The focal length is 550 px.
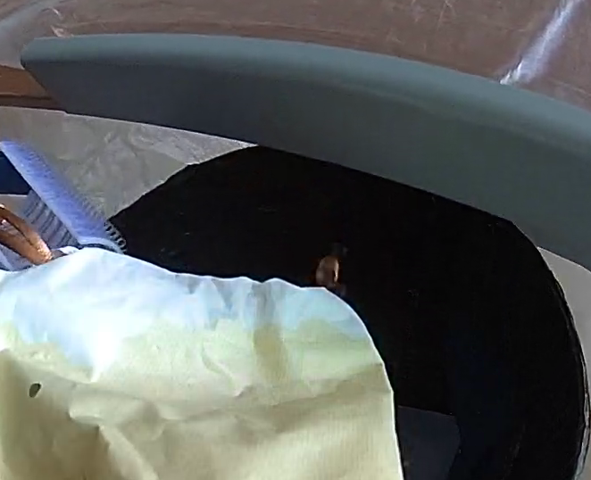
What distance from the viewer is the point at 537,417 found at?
0.165 m

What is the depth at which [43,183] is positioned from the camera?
0.158m

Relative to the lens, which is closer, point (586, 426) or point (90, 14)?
point (586, 426)

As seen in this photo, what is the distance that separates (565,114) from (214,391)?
9.0 cm

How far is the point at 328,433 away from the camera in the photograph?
0.284 ft

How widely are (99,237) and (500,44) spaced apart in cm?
12.6

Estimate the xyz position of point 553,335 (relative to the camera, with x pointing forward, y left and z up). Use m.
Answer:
(0.172, -0.089, -0.027)

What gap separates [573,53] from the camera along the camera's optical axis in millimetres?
142

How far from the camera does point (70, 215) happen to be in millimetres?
145

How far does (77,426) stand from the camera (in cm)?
8.1

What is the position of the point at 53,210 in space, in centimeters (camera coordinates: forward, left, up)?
(14.7, 6.8, 1.1)

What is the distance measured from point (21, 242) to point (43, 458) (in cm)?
7.1

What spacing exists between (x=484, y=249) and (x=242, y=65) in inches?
4.38

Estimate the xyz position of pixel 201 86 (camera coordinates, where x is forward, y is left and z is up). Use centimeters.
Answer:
(15.4, 2.5, 4.5)

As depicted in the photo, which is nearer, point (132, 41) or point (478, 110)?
point (478, 110)

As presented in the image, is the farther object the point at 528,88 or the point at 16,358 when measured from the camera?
the point at 528,88

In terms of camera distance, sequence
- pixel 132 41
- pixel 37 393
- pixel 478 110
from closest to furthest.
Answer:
pixel 37 393 < pixel 478 110 < pixel 132 41

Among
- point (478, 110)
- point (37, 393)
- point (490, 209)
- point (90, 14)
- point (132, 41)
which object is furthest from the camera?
point (90, 14)

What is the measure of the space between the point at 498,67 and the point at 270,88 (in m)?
0.064

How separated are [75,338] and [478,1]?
0.511 feet

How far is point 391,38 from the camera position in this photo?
0.520 ft

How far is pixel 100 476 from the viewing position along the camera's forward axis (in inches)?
3.02

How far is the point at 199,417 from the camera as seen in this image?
8.6cm
